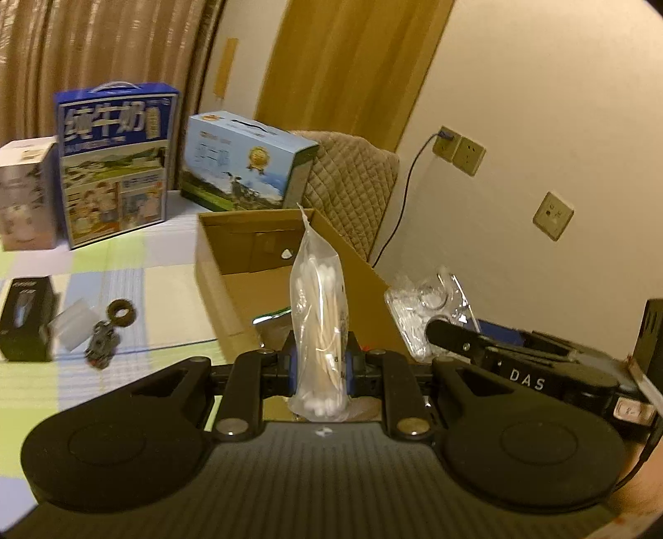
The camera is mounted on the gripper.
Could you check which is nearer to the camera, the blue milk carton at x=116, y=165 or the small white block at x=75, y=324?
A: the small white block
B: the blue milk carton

A

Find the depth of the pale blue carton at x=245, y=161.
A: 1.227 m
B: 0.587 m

B

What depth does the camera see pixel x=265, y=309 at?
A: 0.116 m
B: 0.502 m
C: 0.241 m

B

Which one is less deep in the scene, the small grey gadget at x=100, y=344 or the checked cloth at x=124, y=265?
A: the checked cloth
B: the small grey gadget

B

